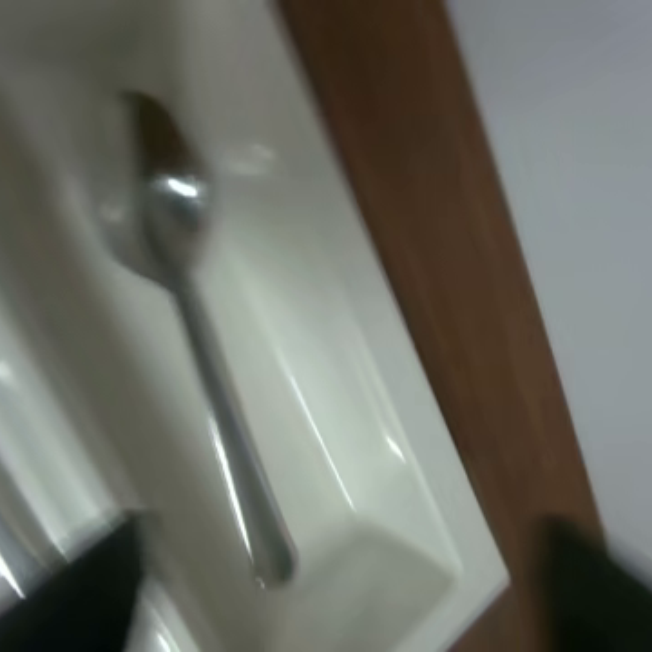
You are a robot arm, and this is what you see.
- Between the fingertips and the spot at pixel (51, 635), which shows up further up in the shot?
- the fingertips
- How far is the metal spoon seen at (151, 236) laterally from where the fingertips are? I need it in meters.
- left by 0.070m
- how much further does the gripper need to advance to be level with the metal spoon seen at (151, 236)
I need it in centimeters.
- 13.9cm
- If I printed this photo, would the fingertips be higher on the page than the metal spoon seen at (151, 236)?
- no
